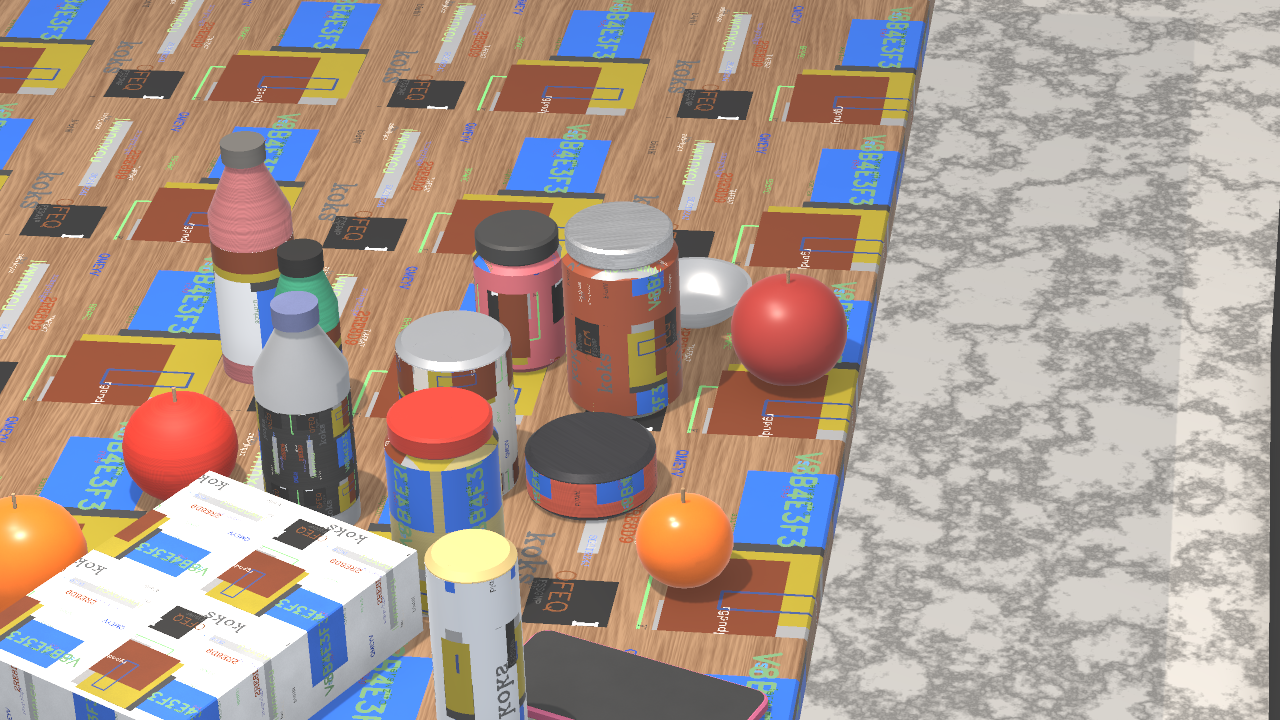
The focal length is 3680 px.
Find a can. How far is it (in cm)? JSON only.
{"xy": [591, 466], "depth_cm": 235.3}
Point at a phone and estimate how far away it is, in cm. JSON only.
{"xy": [624, 685], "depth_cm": 219.2}
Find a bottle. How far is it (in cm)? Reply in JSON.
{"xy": [246, 250], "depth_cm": 247.0}
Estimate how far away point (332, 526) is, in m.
2.256
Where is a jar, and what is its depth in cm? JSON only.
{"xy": [522, 284], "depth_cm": 248.4}
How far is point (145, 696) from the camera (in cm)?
210.9
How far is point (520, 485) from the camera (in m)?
2.402
